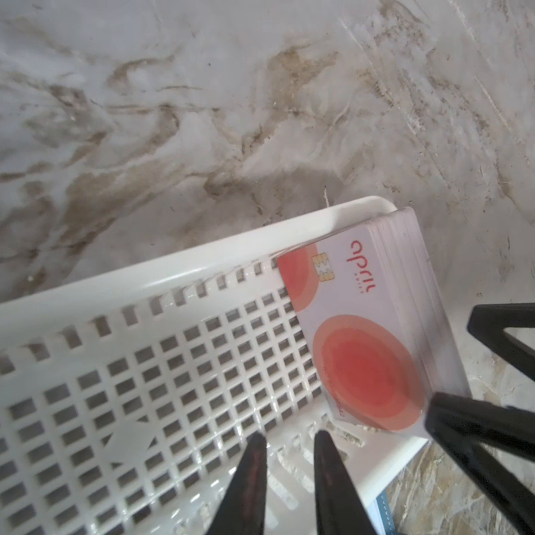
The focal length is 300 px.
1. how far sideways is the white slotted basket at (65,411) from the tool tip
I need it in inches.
left 3.1 in
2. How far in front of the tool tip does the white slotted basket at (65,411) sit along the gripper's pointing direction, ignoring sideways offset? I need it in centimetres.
approx. 1.4 cm
